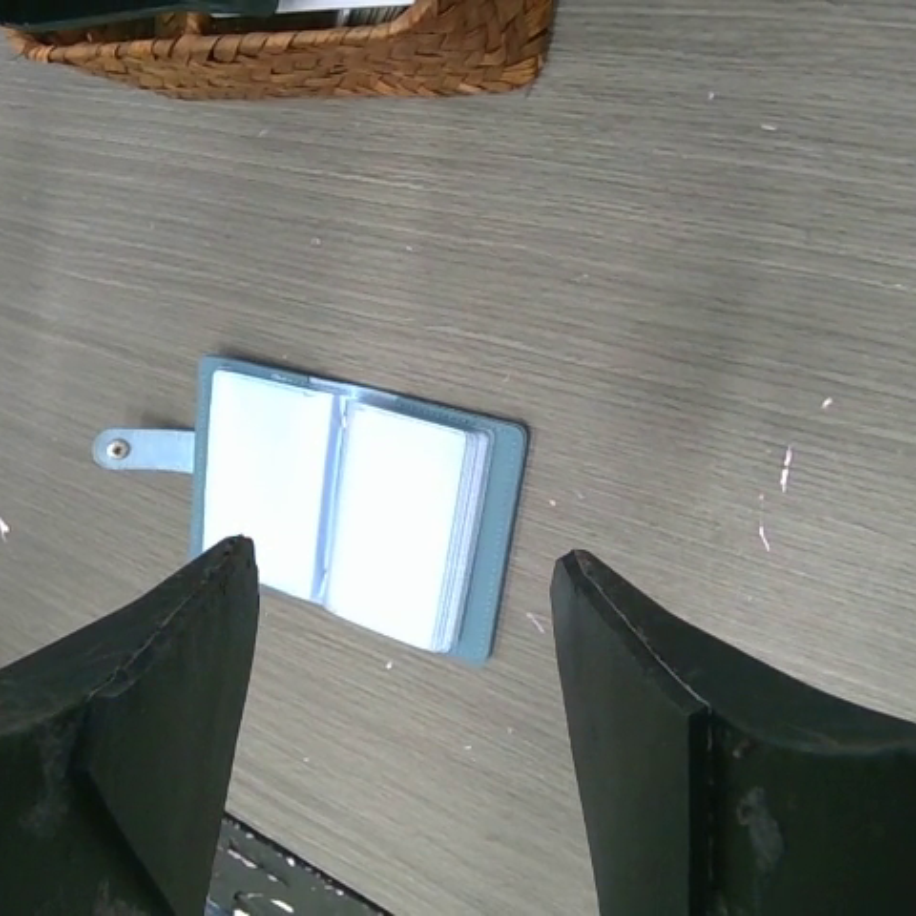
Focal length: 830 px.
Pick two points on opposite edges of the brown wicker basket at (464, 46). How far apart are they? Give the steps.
True span ~ 19.2 cm
Edges: (20, 53), (546, 47)
Span in the image = sqrt((546 - 20)**2 + (53 - 47)**2) = 526 px
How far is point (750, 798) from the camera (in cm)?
6.1
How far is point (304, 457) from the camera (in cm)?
36.3
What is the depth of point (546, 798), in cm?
34.9
